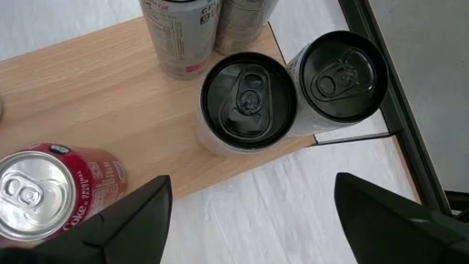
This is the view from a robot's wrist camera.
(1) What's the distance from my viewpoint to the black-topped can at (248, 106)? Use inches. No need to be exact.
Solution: 6in
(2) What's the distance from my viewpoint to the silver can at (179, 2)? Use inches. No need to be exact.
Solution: 7in
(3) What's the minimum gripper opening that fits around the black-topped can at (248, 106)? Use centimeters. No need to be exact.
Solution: 5cm
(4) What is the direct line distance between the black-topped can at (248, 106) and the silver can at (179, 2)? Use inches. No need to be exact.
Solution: 3in
